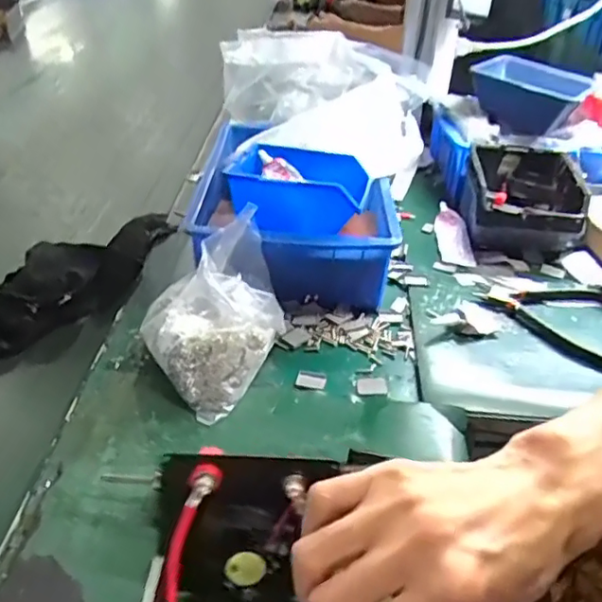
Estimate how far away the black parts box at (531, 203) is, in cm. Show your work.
Endpoints: (458, 203), (589, 203)
True size ≈ 15.8 cm
Size in pixels = 589 − 458 = 131 px
Focal length ≈ 580 px
Depth = focal length × true size / size in pixels = 580 × 15.8 / 131 = 70.0 cm
